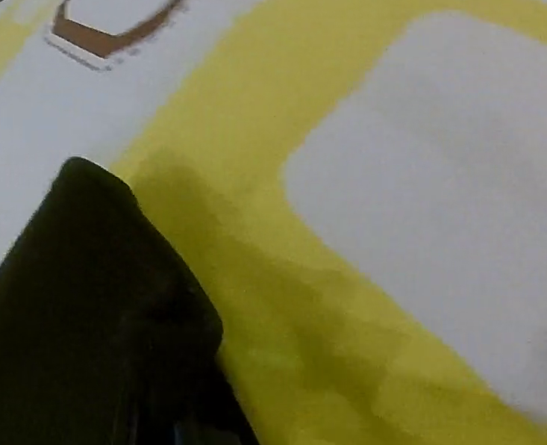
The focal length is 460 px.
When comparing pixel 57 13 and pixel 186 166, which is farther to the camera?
pixel 57 13

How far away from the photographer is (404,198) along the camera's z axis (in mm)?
147

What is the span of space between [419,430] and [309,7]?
186mm

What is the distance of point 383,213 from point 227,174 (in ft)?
0.225

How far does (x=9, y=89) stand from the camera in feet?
1.209

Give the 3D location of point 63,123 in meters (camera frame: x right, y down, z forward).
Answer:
(-0.135, -0.069, 0.276)

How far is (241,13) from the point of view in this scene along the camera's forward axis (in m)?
0.230

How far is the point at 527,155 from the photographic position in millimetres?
131

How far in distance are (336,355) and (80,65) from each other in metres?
0.277

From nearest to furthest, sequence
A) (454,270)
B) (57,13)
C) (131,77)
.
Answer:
(454,270) → (131,77) → (57,13)

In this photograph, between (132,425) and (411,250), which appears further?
(411,250)

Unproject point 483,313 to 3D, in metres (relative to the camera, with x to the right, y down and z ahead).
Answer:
(0.061, 0.023, 0.120)

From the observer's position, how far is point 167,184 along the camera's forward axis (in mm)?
200

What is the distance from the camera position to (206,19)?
0.243 meters

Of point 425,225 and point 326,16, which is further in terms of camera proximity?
point 326,16

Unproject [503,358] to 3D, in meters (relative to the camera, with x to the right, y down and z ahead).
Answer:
(0.065, 0.034, 0.111)

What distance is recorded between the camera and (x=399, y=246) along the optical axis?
14.0 cm

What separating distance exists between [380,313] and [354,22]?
128 millimetres

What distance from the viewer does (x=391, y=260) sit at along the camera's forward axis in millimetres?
140

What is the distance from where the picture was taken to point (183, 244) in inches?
7.09

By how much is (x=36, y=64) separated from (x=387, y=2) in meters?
0.313

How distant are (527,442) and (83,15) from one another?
410mm

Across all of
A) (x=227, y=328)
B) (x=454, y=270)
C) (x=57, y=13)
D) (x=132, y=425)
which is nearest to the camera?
(x=132, y=425)
